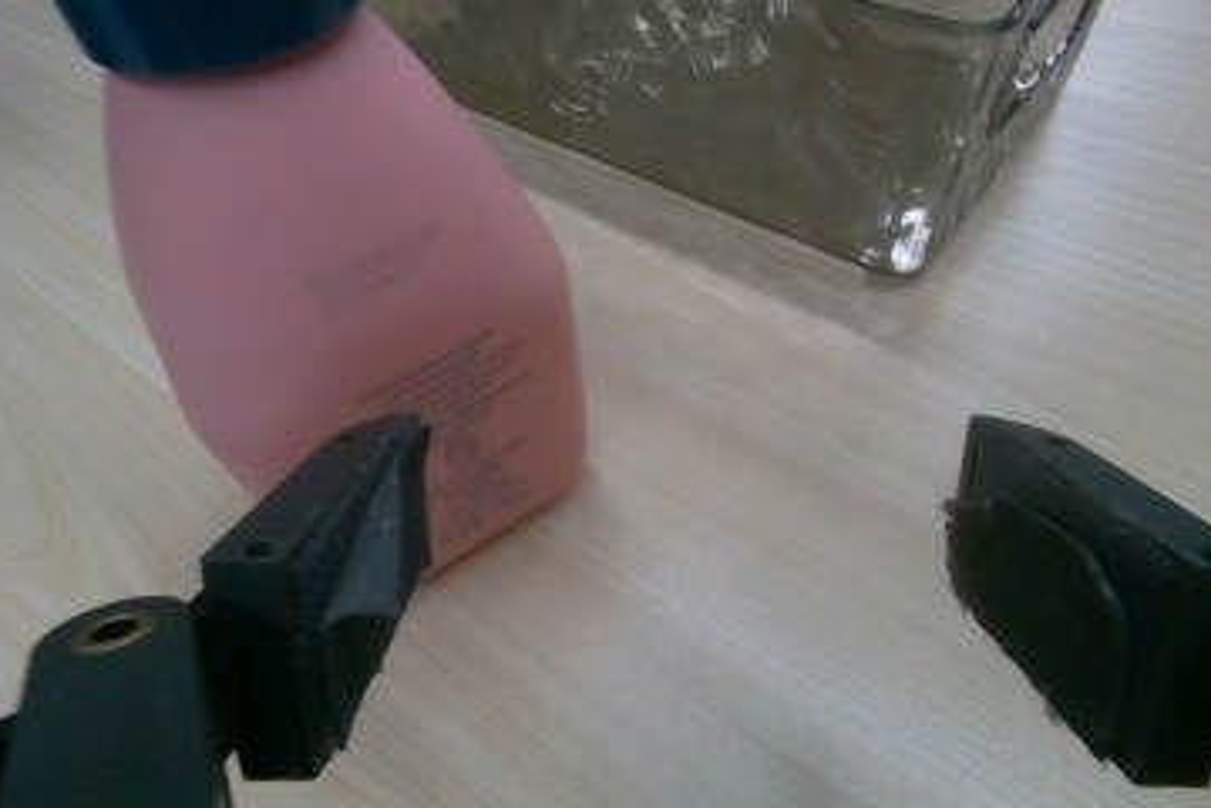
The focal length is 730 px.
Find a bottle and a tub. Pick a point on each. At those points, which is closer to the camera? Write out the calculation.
Bottle: pixel (354, 287), depth ≈ 10.7 cm
Tub: pixel (785, 116), depth ≈ 20.3 cm
Depths: 10.7 < 20.3
Answer: bottle
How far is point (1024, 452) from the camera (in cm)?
8.3
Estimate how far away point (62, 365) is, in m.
0.221
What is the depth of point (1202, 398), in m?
0.190
